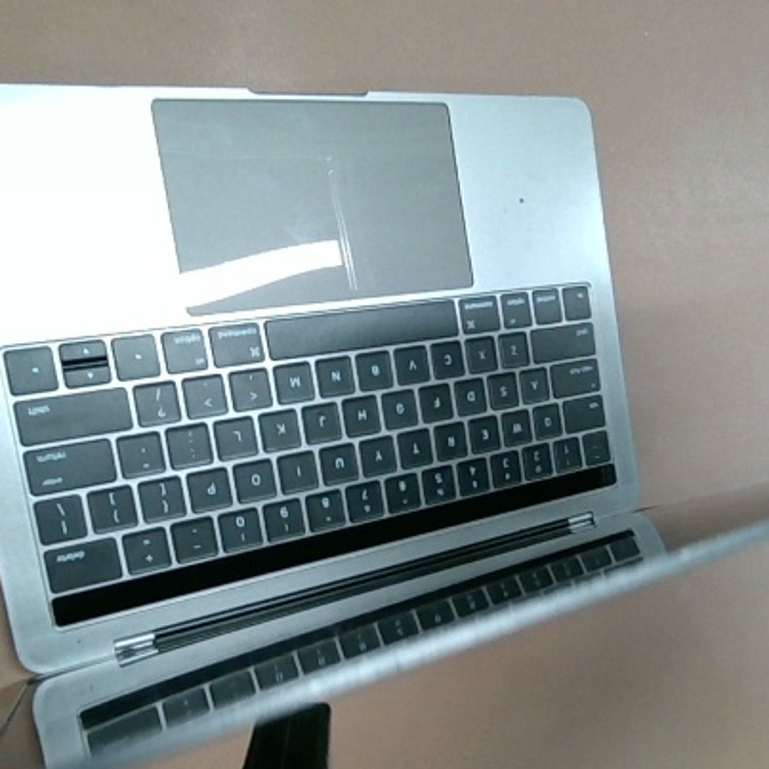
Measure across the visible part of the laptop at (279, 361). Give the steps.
Physical size ≈ 22.2 cm
Edge pixels: (244, 90), (315, 631)
Size in pixels = √((315 - 244)² + (631 - 90)²) = 546 px
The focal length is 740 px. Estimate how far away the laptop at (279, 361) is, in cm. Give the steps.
Depth = focal length · physical size / size in pixels = 740 · 22.2 / 546 = 30.1 cm
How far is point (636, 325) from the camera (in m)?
0.391
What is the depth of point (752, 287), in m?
0.427
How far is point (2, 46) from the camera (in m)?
0.265
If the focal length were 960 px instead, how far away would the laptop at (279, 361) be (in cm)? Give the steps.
Depth = focal length · physical size / size in pixels = 960 · 22.2 / 546 = 39.0 cm
